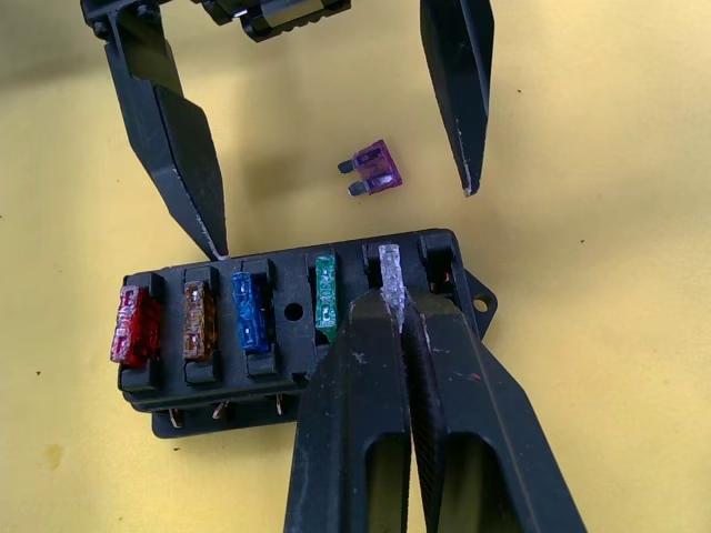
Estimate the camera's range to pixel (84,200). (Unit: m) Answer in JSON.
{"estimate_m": 0.160}
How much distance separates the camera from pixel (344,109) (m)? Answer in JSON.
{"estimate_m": 0.165}
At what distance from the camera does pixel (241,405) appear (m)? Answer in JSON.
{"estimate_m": 0.121}
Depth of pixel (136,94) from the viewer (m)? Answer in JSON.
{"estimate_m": 0.118}
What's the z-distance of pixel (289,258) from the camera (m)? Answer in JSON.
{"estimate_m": 0.121}
